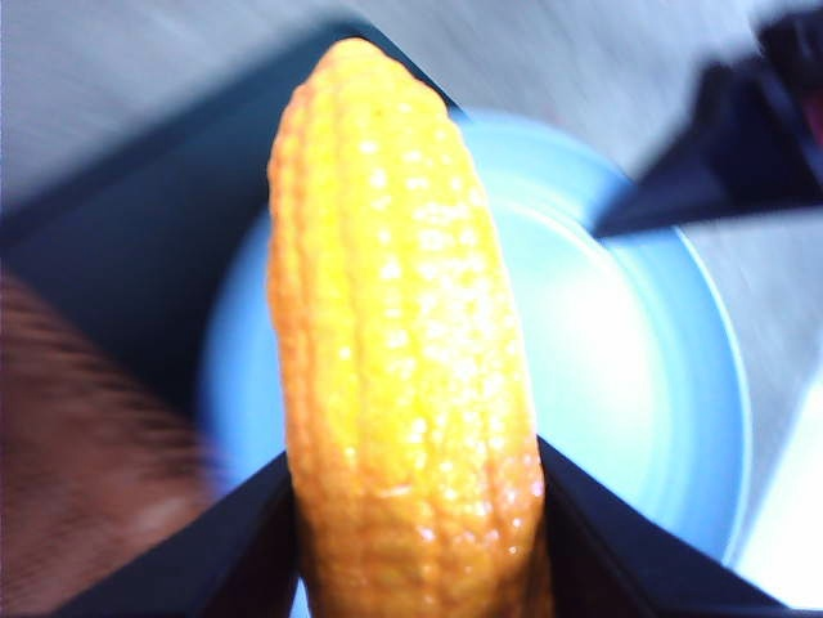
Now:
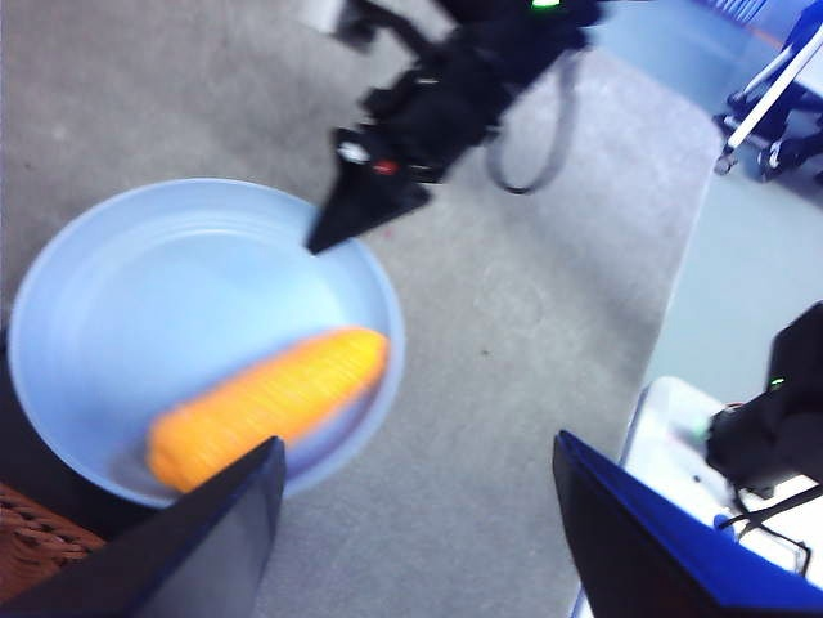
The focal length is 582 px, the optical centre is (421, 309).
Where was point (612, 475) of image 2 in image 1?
on the gripper
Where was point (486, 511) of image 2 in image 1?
hidden
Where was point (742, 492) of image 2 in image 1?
out of view
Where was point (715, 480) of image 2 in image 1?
out of view
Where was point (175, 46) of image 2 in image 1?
out of view
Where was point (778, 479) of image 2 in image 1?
out of view
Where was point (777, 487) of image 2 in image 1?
out of view
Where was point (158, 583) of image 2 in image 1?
on the gripper
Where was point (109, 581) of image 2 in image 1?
on the gripper
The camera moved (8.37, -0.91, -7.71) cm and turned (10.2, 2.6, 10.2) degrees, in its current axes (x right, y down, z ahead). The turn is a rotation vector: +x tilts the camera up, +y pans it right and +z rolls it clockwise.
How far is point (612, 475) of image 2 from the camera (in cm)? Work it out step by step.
Same point in image 1: it moves with the camera, so can't triangulate
Depth ≈ 9.9 cm
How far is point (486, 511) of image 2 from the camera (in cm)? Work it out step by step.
Same point in image 1: hidden, so can't triangulate
Depth ≈ 40.5 cm
